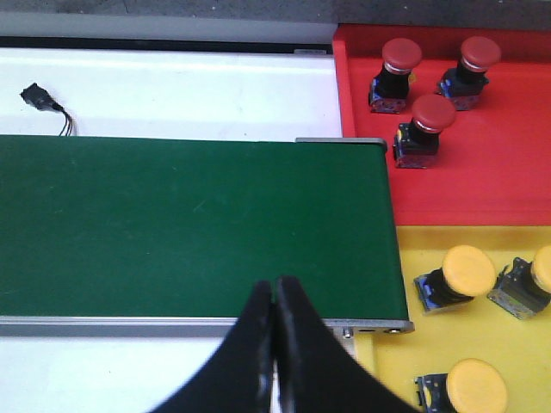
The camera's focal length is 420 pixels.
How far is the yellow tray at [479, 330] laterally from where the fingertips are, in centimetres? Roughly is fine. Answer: right by 17 cm
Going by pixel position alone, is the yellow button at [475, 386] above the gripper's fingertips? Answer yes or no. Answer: no
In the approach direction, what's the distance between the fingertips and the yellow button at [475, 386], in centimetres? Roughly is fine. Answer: roughly 11 cm
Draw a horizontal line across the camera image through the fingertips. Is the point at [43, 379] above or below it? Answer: below
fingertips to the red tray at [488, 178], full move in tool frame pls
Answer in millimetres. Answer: right by 211 mm / down by 62 mm / forward by 311 mm
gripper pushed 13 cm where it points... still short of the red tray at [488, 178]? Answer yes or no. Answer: yes
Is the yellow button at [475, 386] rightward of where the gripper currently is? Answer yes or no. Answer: yes
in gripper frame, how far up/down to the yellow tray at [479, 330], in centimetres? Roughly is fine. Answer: down by 16 cm
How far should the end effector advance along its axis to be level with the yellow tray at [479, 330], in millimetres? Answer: roughly 200 mm
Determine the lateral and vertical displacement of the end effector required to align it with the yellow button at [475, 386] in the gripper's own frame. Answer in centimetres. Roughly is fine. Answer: right by 12 cm / down by 14 cm
